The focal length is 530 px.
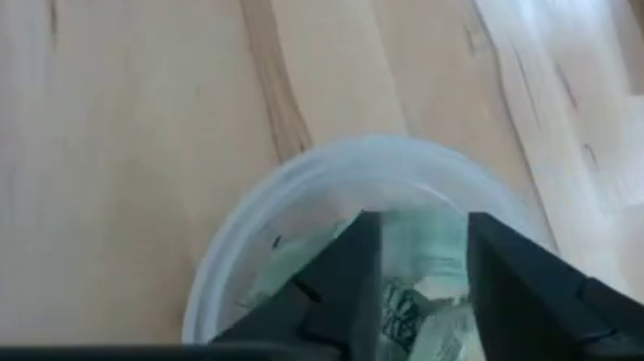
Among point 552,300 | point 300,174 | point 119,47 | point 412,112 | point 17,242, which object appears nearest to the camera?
point 552,300

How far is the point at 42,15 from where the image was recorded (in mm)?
184

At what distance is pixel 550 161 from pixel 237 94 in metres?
0.139

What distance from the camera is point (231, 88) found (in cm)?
19.5

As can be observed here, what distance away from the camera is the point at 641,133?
24.8 centimetres

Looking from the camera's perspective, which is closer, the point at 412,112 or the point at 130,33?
the point at 130,33

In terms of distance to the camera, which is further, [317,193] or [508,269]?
[317,193]

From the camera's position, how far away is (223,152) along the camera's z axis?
188 millimetres

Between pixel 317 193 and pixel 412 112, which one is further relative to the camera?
pixel 412 112

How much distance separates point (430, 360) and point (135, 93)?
0.420ft

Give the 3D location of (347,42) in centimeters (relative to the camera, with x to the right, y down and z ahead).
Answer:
(1.1, -5.7, 21.4)

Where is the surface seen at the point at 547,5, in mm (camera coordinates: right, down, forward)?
(115, -90, 254)

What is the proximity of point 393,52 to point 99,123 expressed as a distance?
0.114 meters

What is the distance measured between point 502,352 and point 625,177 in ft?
0.640

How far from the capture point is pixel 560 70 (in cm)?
24.4

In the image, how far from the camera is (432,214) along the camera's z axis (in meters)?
0.162

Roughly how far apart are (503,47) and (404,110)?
0.218ft

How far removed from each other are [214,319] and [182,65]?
101 millimetres

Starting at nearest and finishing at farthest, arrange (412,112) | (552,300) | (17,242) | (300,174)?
(552,300)
(300,174)
(17,242)
(412,112)

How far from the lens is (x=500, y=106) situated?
0.747 feet

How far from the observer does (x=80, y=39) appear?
0.606ft

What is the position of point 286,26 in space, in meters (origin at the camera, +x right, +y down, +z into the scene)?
(-0.014, -0.061, 0.208)

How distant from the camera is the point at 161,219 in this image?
0.177 m
